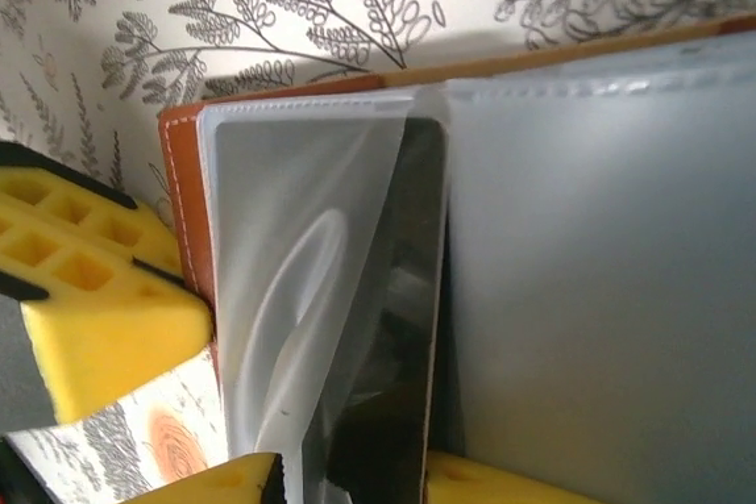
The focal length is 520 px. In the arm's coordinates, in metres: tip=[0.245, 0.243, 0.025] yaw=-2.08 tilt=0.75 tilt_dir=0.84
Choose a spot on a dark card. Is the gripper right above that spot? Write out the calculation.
Dark card: pixel (387, 358)
Going straight down, the gripper lands at: (344, 474)
Error right in the picture: about 0.007 m
Error up in the picture: about 0.024 m
Picture right, in the arm's axes = (cos(yaw), sin(yaw)) = (cos(-2.08), sin(-2.08)) = (-0.487, -0.873)
Picture up, in the arm's axes = (-sin(yaw), cos(yaw)) = (0.873, -0.487)
Move = error right * picture right + error up * picture up = 0.007 * (-0.487, -0.873) + 0.024 * (0.873, -0.487) = (0.018, -0.018) m
New position = tip + move = (0.245, 0.243) + (0.018, -0.018) = (0.263, 0.225) m
Distance to move = sqrt(0.018^2 + (-0.018)^2) = 0.025 m
Lined up (within 0.02 m)? 0.025 >= 0.02, so no
